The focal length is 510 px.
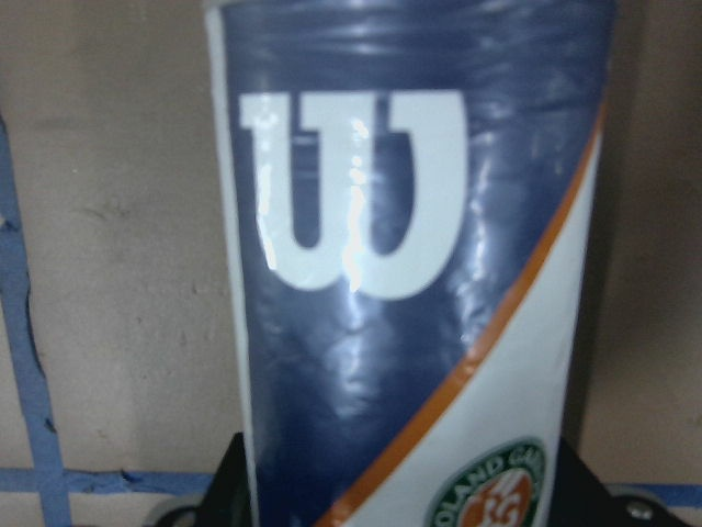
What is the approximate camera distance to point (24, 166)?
143mm

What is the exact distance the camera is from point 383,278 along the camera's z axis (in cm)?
8.3

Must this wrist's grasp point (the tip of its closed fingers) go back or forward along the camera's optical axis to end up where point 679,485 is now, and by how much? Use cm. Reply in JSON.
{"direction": "forward", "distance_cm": 2.0}

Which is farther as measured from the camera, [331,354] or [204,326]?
[204,326]

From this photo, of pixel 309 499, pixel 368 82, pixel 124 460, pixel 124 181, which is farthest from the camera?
pixel 124 460

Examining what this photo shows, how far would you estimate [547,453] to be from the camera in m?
0.101

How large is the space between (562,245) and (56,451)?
175 millimetres

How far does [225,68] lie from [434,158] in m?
0.040

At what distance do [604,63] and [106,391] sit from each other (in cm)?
16.6

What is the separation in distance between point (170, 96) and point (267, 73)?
71 mm

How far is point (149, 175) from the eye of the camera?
14.5 cm

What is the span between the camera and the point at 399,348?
87 mm

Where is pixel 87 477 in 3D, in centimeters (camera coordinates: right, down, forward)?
(-9.4, 7.5, 17.4)

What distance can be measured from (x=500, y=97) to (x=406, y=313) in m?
0.037

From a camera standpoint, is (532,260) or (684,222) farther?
(684,222)

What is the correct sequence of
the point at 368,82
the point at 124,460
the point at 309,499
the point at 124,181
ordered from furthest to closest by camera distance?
1. the point at 124,460
2. the point at 124,181
3. the point at 309,499
4. the point at 368,82

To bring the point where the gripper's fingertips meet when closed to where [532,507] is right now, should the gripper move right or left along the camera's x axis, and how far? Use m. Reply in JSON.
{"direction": "right", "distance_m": 0.024}

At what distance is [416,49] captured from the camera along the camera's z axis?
74mm

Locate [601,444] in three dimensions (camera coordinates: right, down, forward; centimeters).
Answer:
(8.4, 6.3, 17.4)

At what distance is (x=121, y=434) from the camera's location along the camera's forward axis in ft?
0.557

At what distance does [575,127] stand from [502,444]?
0.058 metres

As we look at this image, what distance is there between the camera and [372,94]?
7.6cm

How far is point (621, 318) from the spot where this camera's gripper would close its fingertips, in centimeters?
8.3

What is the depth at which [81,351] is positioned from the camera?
161mm

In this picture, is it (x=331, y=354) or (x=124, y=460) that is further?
(x=124, y=460)

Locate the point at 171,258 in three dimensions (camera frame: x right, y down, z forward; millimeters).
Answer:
(-56, 0, 152)

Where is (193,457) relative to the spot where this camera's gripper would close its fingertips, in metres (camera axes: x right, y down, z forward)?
(-0.067, 0.007, 0.013)
